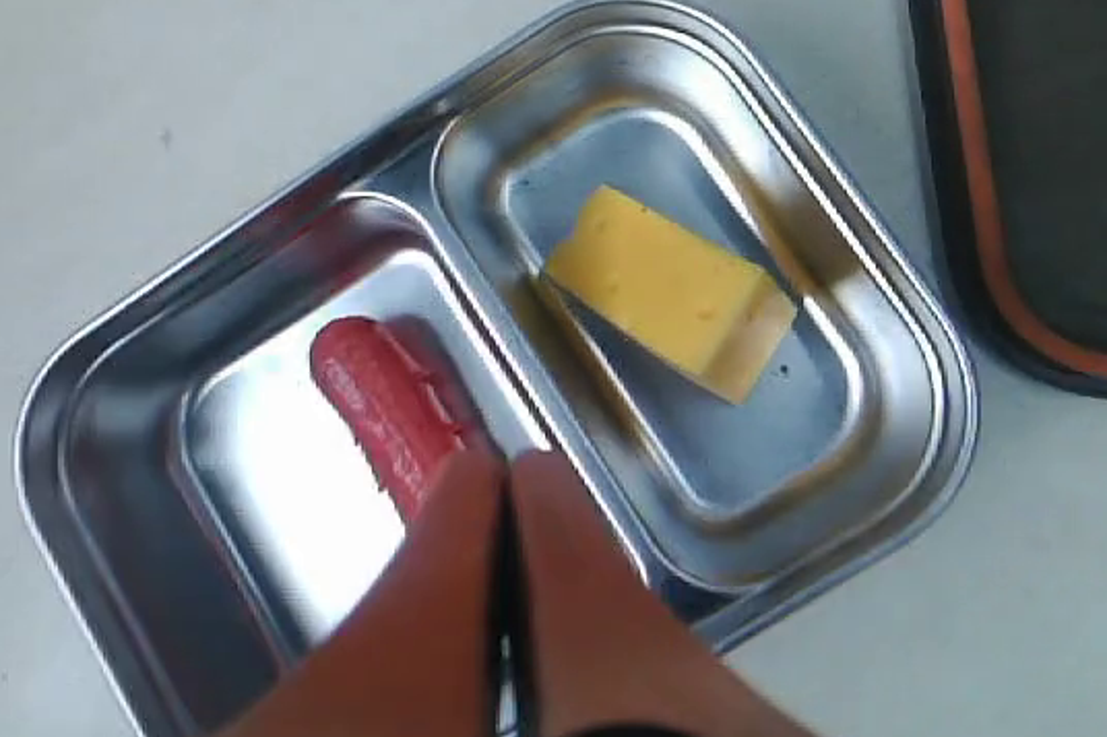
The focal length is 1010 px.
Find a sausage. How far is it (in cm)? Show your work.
Position in the image: (409, 413)
Endpoints: (354, 432), (448, 373)
Size in the image = √((448 - 354)² + (432 - 373)²) = 111 px
Actual size ≈ 3.5 cm
Distance = focal length × actual size / size in the image = 1010 × 3.5 / 111 = 31.8 cm
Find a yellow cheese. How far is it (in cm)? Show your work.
Position in the image: (686, 296)
Endpoints: (574, 228), (772, 352)
Size in the image = √((772 - 574)² + (352 - 228)²) = 234 px
Actual size ≈ 6.6 cm
Distance = focal length × actual size / size in the image = 1010 × 6.6 / 234 = 28.5 cm
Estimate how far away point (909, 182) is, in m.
0.298
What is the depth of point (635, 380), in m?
0.303
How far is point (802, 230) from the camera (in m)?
0.278
